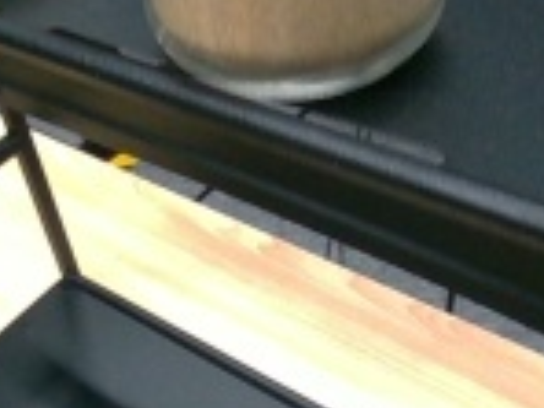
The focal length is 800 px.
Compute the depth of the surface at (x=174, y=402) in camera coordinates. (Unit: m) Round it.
0.45 m
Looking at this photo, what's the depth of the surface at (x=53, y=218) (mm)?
493 mm
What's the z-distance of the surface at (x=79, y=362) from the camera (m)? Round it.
0.47 m
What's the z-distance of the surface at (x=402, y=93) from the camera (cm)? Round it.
18 cm
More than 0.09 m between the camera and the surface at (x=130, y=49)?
yes
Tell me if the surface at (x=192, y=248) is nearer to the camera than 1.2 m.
yes
